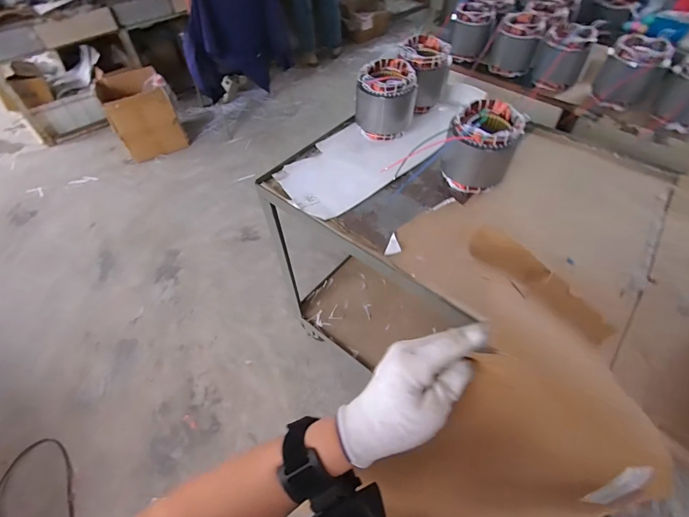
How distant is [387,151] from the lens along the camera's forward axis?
951mm

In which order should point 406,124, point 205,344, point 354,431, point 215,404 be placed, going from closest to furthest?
point 354,431 < point 406,124 < point 215,404 < point 205,344

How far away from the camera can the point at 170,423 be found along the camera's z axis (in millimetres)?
1379

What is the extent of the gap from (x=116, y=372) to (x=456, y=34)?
2.018 metres

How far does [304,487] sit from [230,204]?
2.117 metres

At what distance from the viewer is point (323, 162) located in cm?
94.6

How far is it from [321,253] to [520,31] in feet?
4.125

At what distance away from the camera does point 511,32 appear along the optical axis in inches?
49.85

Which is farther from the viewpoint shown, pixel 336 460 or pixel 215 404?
pixel 215 404

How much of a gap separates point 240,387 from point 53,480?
2.460ft

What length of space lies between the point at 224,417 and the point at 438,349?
1.246 m

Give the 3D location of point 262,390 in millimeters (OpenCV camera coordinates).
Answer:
(-304, 488, 1303)

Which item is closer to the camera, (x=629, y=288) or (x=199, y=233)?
(x=629, y=288)

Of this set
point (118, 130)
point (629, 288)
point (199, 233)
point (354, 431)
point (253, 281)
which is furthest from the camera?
point (118, 130)

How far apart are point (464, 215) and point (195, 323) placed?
1.354m

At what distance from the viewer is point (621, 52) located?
108.8 centimetres

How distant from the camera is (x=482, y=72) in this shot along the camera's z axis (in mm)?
1391

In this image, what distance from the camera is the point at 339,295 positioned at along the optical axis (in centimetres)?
145.7

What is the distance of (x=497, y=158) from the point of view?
79.8 cm

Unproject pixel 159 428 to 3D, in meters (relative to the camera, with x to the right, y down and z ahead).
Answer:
(-0.720, 0.658, 1.369)

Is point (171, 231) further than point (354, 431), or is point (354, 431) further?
point (171, 231)

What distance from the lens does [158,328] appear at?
1642 millimetres

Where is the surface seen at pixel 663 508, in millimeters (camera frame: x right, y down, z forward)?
(1074, 842, 1187)
